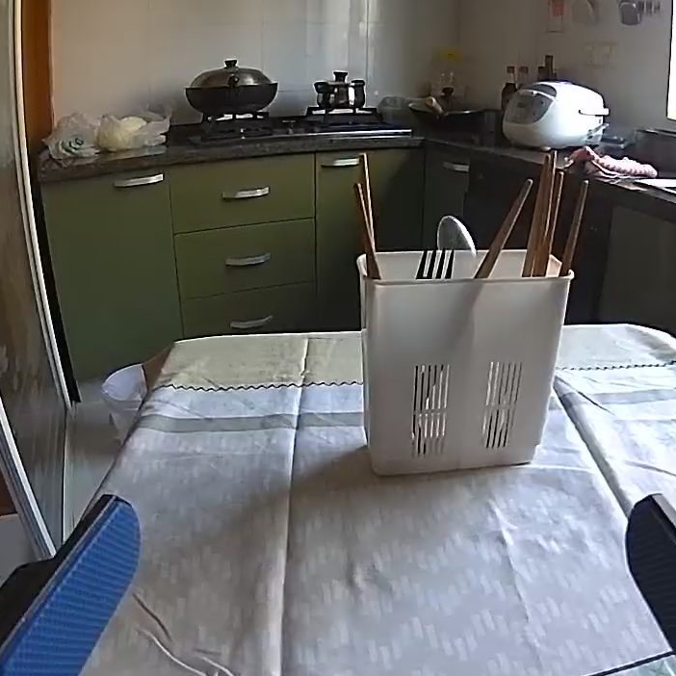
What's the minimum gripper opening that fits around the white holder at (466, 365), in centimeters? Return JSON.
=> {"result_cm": 13.7}
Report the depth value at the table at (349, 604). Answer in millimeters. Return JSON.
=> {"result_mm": 328}
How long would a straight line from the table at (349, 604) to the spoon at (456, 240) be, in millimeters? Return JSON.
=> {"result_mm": 263}
